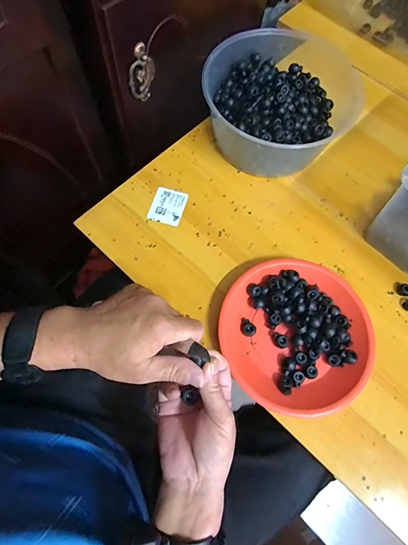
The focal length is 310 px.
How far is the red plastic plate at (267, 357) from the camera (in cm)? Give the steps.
Edge pixels: (293, 258), (293, 417)
True size: about 21.1 cm
Size in pixels = 417 - 258 = 159 px
Depth = focal length * true size / size in pixels = 310 * 21.1 / 159 = 41.1 cm
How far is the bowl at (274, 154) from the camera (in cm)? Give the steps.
Edge pixels: (203, 96), (364, 96)
True size: about 26.0 cm
Size in pixels = 364 - 203 = 161 px
Depth = focal length * true size / size in pixels = 310 * 26.0 / 161 = 50.1 cm
